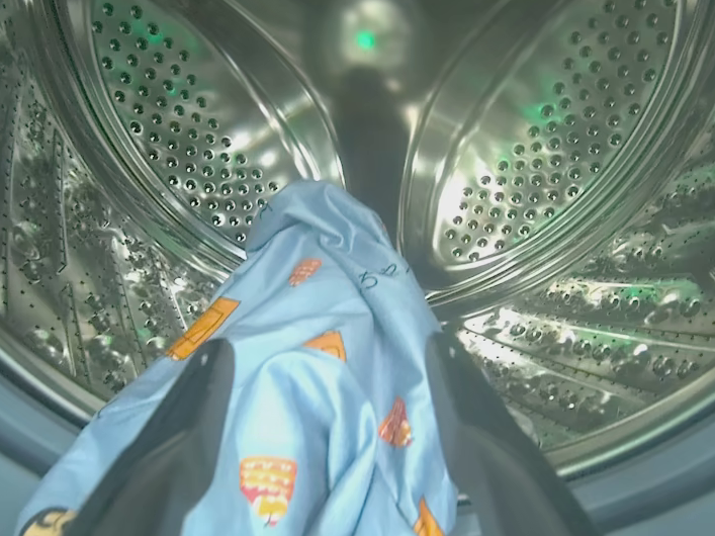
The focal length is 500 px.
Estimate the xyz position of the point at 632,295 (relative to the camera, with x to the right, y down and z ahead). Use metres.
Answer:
(0.198, 0.020, 0.358)

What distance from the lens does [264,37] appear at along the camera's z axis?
0.369 m

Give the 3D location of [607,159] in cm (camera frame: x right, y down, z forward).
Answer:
(19.4, -8.5, 38.3)

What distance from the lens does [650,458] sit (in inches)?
7.13

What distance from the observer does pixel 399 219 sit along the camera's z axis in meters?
0.433

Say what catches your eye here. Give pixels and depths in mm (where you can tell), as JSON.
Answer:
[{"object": "clothes", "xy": [315, 413]}, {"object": "steel drum", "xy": [587, 90], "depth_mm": 372}]

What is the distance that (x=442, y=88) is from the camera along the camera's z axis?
0.387 metres

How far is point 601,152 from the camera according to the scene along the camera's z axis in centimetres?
38.3

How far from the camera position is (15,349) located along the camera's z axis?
188mm

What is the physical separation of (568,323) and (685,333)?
0.279ft

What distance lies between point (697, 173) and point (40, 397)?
404 millimetres

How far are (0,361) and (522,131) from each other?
0.375 meters

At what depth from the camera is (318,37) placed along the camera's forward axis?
0.366m

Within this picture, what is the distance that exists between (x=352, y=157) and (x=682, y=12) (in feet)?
0.830

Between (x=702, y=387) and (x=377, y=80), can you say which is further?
(x=377, y=80)

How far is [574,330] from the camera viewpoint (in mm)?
380
